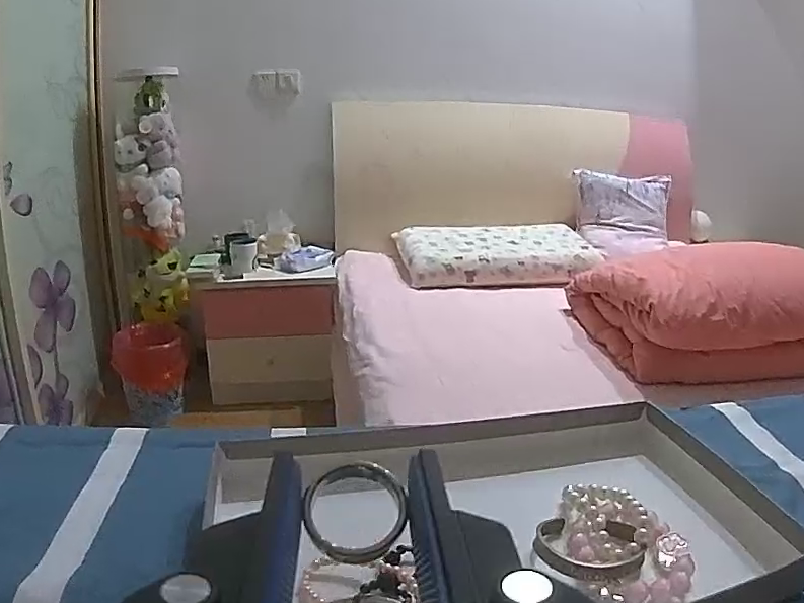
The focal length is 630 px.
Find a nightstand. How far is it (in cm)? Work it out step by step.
Position in the image: (265, 323)
Endpoints: (262, 268), (268, 402)
Size in pixels = sqrt((268 - 262)**2 + (402 - 268)**2) = 134 px
Actual size ~ 46.7 cm
Distance = focal length * actual size / size in pixels = 630 * 46.7 / 134 = 219.6 cm
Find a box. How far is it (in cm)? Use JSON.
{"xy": [507, 470], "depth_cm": 41.9}
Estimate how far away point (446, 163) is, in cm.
222.8
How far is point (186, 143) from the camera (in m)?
2.20
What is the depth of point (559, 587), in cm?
7.7
